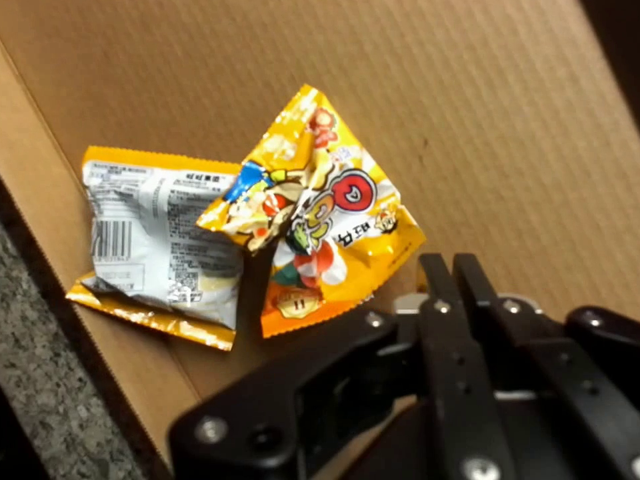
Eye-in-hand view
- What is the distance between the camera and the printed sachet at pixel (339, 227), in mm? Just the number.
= 220
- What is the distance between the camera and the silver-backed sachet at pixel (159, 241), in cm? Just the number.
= 26
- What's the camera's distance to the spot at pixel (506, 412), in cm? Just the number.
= 9
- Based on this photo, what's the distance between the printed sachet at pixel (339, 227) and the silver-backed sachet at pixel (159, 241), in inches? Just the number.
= 4
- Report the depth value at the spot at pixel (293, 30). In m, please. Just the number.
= 0.25
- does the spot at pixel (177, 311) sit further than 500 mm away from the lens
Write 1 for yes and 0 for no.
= 0
